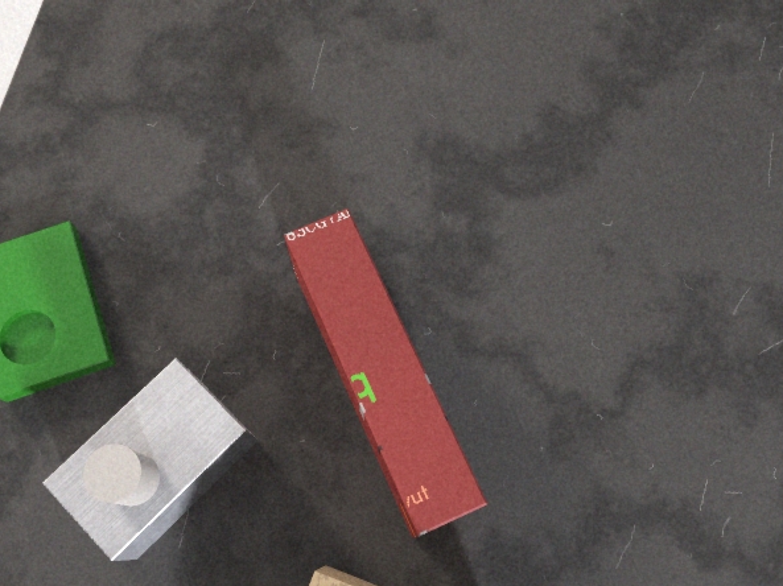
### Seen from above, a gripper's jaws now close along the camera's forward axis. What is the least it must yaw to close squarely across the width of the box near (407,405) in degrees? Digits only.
66

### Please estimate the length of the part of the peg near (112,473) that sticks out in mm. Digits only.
24

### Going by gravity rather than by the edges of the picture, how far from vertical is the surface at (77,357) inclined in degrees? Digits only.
90

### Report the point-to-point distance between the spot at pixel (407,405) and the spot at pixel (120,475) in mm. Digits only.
95

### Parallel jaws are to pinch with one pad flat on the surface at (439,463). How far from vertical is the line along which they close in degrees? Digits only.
0

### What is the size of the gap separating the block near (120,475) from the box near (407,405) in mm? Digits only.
39

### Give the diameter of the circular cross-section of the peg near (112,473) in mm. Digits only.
18

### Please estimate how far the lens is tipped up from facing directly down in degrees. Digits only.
17

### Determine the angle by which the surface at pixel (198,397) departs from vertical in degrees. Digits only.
90

